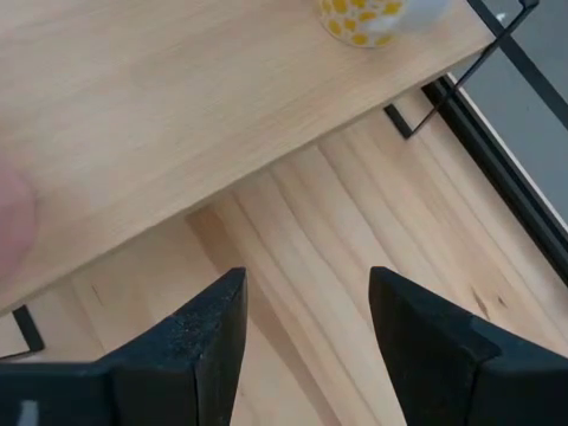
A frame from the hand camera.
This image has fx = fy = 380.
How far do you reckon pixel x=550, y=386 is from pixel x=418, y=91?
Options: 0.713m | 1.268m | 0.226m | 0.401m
0.401m
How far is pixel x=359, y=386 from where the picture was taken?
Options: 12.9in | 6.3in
12.9in
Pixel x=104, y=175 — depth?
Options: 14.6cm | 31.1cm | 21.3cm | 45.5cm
21.3cm
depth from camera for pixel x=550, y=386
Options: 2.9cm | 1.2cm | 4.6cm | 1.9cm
4.6cm
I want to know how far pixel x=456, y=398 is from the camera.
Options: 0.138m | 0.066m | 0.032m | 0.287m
0.066m
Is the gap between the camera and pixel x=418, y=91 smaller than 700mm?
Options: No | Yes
Yes
